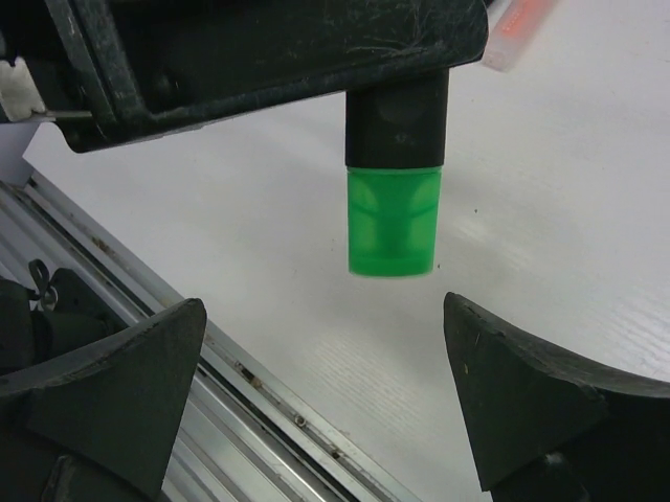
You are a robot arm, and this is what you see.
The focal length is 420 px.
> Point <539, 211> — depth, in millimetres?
263 millimetres.
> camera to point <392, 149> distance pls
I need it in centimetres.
10.7 centimetres.
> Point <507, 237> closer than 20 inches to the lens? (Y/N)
Y.
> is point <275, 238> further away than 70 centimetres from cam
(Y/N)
N.
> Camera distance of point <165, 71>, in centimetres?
8.6 centimetres.
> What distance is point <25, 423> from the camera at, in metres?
0.065 metres.
